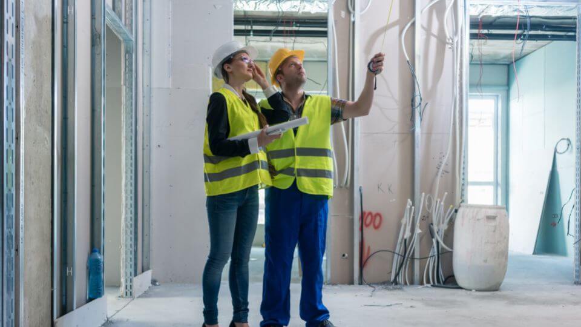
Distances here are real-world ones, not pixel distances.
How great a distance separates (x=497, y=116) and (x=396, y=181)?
4735 mm

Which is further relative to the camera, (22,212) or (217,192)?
(217,192)

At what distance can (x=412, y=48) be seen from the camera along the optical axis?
14.0ft

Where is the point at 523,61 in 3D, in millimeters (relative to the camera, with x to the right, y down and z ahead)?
(3279, -1433, 7809)

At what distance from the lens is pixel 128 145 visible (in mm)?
3521

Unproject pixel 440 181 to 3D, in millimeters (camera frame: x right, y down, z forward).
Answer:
(1151, 137, 4250)

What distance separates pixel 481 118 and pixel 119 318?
6.74 m

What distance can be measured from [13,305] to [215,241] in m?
0.78

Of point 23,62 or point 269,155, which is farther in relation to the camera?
point 269,155

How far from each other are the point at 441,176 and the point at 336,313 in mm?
1624

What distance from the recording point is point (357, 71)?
4.18 metres

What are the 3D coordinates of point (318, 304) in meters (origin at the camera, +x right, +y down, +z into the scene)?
(0.13, 0.65, 2.54)

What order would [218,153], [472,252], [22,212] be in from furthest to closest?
[472,252]
[218,153]
[22,212]

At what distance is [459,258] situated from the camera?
3.95 m

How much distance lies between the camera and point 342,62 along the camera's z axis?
13.8 ft

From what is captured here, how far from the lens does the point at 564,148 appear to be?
6.56 m

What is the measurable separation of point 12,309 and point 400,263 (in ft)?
9.59

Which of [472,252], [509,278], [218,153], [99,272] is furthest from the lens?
[509,278]

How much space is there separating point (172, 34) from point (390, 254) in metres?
2.31

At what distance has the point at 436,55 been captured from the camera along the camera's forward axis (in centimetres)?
428

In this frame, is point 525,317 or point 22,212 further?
point 525,317

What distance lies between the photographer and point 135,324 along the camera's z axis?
2816mm

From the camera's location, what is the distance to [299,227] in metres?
2.57
